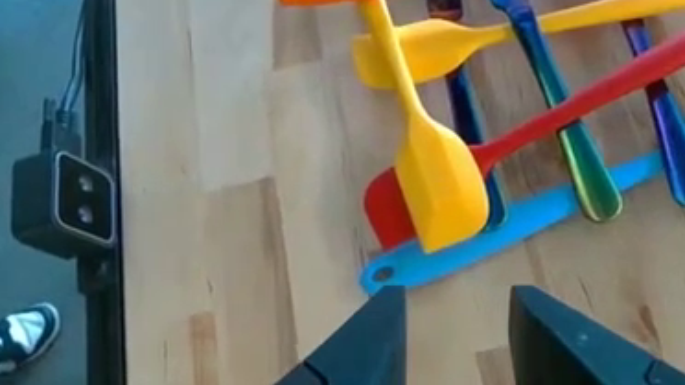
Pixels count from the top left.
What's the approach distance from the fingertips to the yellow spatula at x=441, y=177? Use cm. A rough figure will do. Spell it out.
eighteen centimetres

